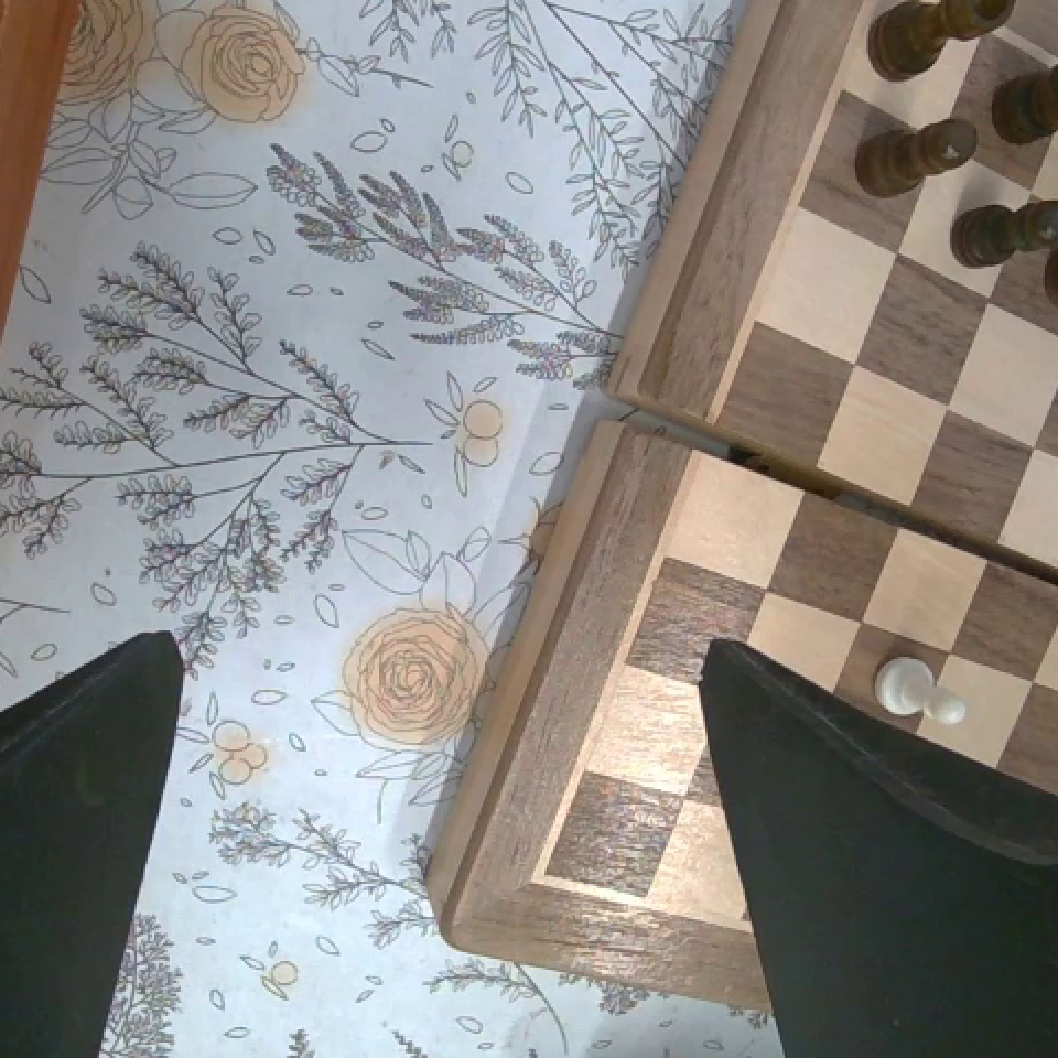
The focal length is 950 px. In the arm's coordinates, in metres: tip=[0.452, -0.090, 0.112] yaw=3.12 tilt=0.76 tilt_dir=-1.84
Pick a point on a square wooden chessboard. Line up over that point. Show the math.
Square wooden chessboard: pixel (587, 876)
Where the gripper would land: (361, 554)
Error right in the picture ≈ 0.056 m
Error up in the picture ≈ -0.085 m
Picture right, in the arm's axes = (cos(yaw), sin(yaw)) = (cos(3.12), sin(3.12)) = (-1.000, 0.022)
Picture up, in the arm's axes = (-sin(yaw), cos(yaw)) = (-0.022, -1.000)
Move = error right × picture right + error up × picture up = 0.056 × (-1.000, 0.022) + (-0.085) × (-0.022, -1.000) = (-0.054, 0.086) m
Goal = tip + move = (0.452, -0.090) + (-0.054, 0.086) = (0.398, -0.004) m
Length of the move = √((-0.054)² + 0.086²) = 0.102 m
Lined up to begin with (within 0.02 m)? 0.102 ≥ 0.02, so no
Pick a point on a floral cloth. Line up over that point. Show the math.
Floral cloth: pixel (360, 188)
Where the gripper would land: (361, 554)
Error right in the picture ≈ 0.001 m
Error up in the picture ≈ 0.092 m
Picture right, in the arm's axes = (cos(yaw), sin(yaw)) = (cos(3.12), sin(3.12)) = (-1.000, 0.022)
Picture up, in the arm's axes = (-sin(yaw), cos(yaw)) = (-0.022, -1.000)
Move = error right × picture right + error up × picture up = 0.001 × (-1.000, 0.022) + 0.092 × (-0.022, -1.000) = (-0.003, -0.092) m
Goal = tip + move = (0.452, -0.090) + (-0.003, -0.092) = (0.449, -0.182) m
Length of the move = √((-0.003)² + (-0.092)²) = 0.092 m
Lined up to begin with (within 0.02 m)? 0.092 ≥ 0.02, so no
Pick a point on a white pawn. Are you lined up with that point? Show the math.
White pawn: pixel (911, 695)
Where the gripper would land: (361, 554)
Error right in the picture ≈ 0.144 m
Error up in the picture ≈ -0.039 m
Picture right, in the arm's axes = (cos(yaw), sin(yaw)) = (cos(3.12), sin(3.12)) = (-1.000, 0.022)
Picture up, in the arm's axes = (-sin(yaw), cos(yaw)) = (-0.022, -1.000)
Move = error right × picture right + error up × picture up = 0.144 × (-1.000, 0.022) + (-0.039) × (-0.022, -1.000) = (-0.143, 0.042) m
Goal = tip + move = (0.452, -0.090) + (-0.143, 0.042) = (0.309, -0.048) m
Length of the move = √((-0.143)² + 0.042²) = 0.149 m
Lined up (within 0.02 m)? 0.149 ≥ 0.02, so no
